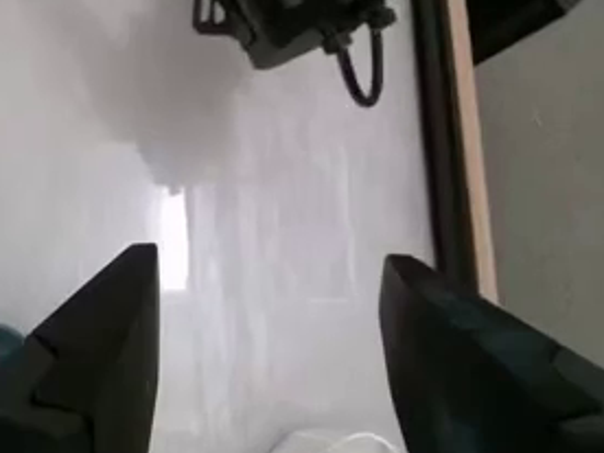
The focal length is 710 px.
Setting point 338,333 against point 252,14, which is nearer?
point 252,14

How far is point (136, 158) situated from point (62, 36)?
97 millimetres

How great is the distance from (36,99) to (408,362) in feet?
1.359

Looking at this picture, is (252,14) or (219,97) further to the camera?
(219,97)

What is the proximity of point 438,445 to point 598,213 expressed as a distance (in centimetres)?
162.1

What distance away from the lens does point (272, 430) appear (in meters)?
0.471

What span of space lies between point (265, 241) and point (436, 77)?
178 millimetres

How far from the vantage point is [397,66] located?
55.4 cm

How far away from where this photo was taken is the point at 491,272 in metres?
0.527

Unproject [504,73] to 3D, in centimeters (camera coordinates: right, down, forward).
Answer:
(43.5, -33.7, 159.2)

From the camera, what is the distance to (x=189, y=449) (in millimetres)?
452

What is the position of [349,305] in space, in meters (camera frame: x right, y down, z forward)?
(0.030, 0.053, 0.505)

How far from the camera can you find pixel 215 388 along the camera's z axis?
0.465 meters

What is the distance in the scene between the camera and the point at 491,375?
7.7 centimetres

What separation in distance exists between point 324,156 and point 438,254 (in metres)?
0.108

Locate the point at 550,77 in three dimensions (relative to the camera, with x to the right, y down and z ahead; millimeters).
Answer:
(543, -333, 1630)

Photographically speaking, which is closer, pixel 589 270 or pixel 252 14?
pixel 252 14

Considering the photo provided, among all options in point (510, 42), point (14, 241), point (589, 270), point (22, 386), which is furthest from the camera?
point (589, 270)

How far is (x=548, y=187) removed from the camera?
1570 millimetres

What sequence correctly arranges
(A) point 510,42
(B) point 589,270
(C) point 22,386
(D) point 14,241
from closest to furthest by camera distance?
(C) point 22,386
(D) point 14,241
(A) point 510,42
(B) point 589,270

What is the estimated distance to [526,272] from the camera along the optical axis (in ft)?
4.953

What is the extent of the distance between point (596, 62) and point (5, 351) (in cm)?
159.9

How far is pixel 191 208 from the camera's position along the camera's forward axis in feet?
1.588
